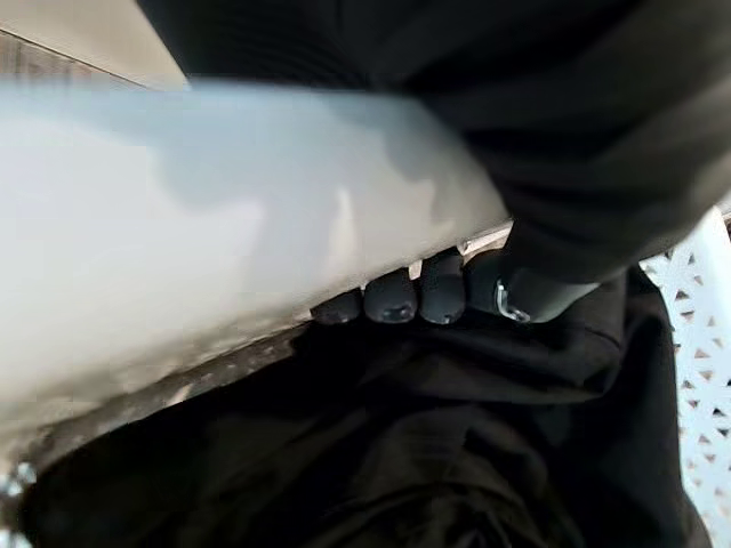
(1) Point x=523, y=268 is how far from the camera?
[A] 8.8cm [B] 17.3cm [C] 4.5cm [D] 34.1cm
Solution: [A] 8.8cm
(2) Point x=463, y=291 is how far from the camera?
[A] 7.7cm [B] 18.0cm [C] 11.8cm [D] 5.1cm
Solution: [C] 11.8cm
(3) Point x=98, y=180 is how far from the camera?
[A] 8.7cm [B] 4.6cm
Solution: [B] 4.6cm
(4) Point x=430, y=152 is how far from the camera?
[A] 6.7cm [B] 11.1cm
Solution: [A] 6.7cm
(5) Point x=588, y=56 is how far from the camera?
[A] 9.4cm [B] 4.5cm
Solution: [B] 4.5cm
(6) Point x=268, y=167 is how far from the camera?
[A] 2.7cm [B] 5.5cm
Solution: [B] 5.5cm
